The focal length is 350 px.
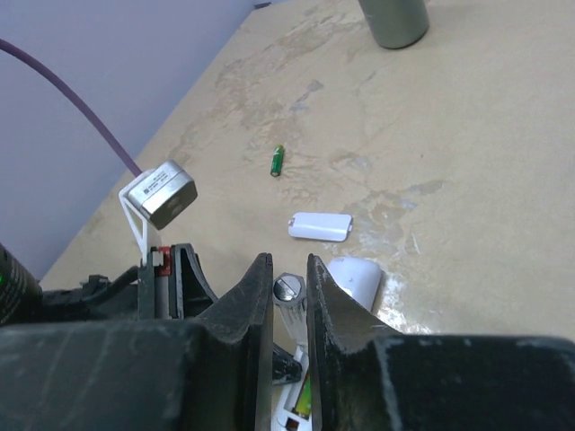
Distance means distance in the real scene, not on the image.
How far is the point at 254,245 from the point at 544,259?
0.811 ft

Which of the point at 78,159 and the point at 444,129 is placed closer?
the point at 444,129

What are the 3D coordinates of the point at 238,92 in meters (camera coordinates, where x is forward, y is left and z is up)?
(0.581, 0.092, 0.213)

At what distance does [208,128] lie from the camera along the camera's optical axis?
56.6 centimetres

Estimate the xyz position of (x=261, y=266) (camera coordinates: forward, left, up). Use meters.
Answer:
(0.125, 0.012, -0.016)

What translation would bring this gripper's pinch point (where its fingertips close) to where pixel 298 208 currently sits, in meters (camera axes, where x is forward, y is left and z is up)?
(0.212, -0.006, 0.030)

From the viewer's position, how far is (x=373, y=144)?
0.354m

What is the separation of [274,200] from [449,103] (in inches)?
7.79

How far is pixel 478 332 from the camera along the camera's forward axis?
0.715 feet

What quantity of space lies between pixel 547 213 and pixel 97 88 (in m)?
0.692

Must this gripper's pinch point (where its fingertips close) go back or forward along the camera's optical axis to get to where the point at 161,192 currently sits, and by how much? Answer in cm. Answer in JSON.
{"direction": "forward", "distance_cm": 8.7}

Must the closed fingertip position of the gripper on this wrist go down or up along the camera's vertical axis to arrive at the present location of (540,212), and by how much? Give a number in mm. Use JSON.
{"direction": "up", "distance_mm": 24}

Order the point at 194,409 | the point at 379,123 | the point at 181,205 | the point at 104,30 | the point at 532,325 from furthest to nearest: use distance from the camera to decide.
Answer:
1. the point at 104,30
2. the point at 379,123
3. the point at 181,205
4. the point at 532,325
5. the point at 194,409

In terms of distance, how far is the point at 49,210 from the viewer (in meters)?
0.617

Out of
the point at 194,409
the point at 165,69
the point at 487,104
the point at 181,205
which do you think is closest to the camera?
the point at 194,409

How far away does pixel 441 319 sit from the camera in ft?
0.767

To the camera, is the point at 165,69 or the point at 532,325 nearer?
the point at 532,325

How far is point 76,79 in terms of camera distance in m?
0.601

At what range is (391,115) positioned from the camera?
1.188 feet

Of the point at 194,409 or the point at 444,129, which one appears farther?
the point at 444,129

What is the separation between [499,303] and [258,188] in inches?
10.81

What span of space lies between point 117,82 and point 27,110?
15.3cm

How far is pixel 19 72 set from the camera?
550 mm

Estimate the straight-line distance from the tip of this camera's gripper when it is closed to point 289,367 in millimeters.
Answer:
123

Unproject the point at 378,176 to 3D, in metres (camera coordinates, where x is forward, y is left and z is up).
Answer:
(0.327, -0.078, 0.041)

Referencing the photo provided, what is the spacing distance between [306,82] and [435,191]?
276 millimetres

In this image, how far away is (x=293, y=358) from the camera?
0.249 meters
